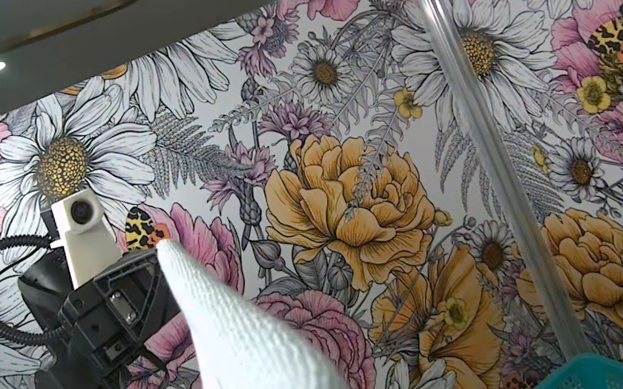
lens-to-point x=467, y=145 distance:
1.03 metres
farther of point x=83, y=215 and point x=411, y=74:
point x=411, y=74
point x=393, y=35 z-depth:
0.97 metres
